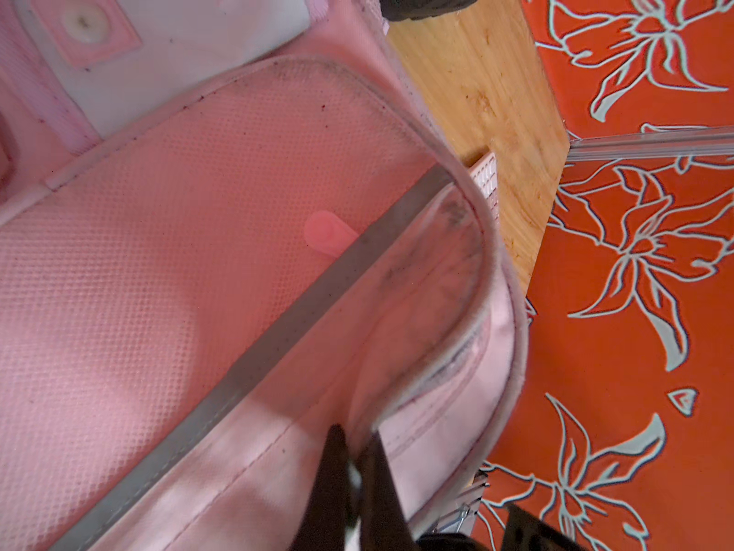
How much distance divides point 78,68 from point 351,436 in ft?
0.477

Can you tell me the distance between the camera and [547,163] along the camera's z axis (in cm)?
62.3

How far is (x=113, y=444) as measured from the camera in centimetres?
10.7

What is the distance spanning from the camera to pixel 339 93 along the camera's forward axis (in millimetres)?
130

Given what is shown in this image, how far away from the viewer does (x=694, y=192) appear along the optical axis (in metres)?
0.607

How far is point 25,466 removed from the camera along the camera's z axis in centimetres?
9.3

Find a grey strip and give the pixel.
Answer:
(267, 343)

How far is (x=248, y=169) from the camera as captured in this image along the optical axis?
0.123 meters

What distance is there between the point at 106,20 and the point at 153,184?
55 millimetres

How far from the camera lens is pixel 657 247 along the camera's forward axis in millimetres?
624

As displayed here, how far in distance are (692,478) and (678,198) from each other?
1.501ft

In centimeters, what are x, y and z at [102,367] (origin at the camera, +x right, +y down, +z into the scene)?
(-9.2, 3.0, 10.4)

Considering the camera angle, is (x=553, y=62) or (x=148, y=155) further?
(x=553, y=62)

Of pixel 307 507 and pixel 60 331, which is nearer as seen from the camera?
pixel 307 507

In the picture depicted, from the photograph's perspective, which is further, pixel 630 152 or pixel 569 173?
pixel 569 173

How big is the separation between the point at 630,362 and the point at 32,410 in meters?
0.797

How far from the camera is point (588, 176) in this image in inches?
28.70

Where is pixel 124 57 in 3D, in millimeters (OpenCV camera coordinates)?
(-89, -75, 106)
